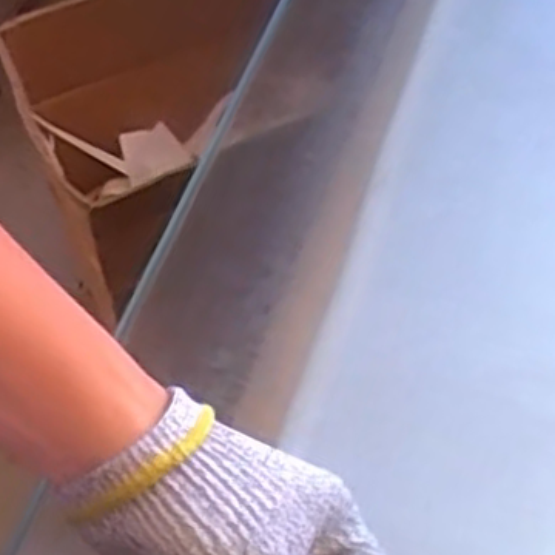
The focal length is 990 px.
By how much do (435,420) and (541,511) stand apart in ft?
0.20

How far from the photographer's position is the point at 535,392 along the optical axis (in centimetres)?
47.9

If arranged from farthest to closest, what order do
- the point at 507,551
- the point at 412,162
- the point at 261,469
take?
the point at 412,162 > the point at 507,551 > the point at 261,469

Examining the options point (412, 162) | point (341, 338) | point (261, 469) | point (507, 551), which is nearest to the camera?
point (261, 469)

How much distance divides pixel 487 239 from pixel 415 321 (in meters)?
0.06

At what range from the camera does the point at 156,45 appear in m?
1.20

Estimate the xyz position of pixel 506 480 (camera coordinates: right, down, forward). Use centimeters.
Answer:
(10.6, 9.4, 45.7)

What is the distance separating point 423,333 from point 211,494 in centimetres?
17.9

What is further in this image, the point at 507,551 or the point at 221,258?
the point at 221,258

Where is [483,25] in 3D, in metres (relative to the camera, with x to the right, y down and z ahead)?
(0.123, -0.151, 0.587)

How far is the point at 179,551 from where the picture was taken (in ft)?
1.11

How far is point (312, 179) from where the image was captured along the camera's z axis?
0.54m

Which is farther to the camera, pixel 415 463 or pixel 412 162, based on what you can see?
pixel 412 162

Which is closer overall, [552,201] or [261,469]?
[261,469]

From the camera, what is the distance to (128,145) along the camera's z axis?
3.865ft

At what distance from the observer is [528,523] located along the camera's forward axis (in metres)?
0.45

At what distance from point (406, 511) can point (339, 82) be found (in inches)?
10.21

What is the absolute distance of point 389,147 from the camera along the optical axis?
0.55 metres

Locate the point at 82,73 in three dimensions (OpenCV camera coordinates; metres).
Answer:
(-0.229, -0.241, 1.159)

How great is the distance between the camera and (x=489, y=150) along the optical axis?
54.4 centimetres

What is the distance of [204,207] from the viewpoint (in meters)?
0.53

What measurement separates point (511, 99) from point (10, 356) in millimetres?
339
